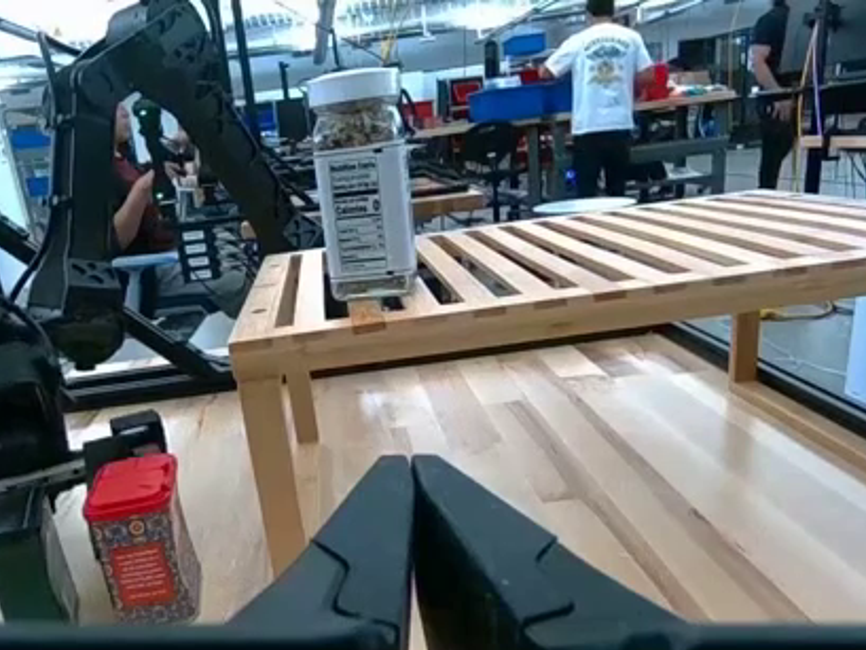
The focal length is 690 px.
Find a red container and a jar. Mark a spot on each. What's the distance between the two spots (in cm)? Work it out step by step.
Red container: at (132, 507), depth ≈ 36.5 cm
Jar: at (354, 96), depth ≈ 33.8 cm
Difference across the image ≈ 23.8 cm
Depth difference = 36.5 − 33.8 = 2.7 cm
Distance = √(difference across the image² + depth difference²) = √(23.8² + 2.7²) = 24.0 cm
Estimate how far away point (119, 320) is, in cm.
54.6
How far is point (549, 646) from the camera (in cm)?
5.5
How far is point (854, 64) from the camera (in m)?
3.251
